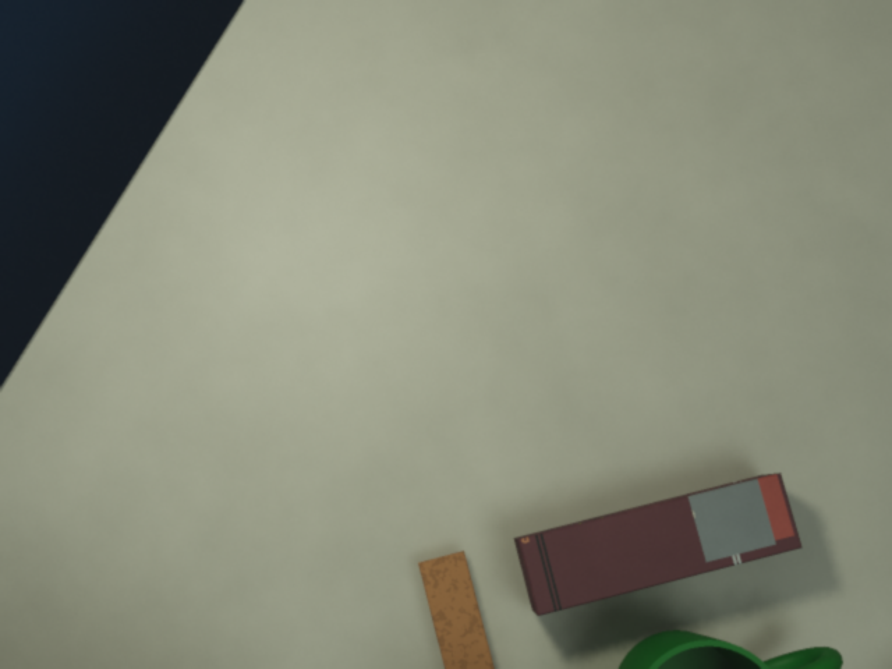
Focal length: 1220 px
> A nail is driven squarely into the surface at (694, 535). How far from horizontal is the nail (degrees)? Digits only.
90
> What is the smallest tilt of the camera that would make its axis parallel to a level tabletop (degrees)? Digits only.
82
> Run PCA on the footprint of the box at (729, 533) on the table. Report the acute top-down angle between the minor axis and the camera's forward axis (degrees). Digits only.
14
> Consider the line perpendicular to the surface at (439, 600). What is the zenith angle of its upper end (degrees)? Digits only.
0
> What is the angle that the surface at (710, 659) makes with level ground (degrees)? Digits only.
0
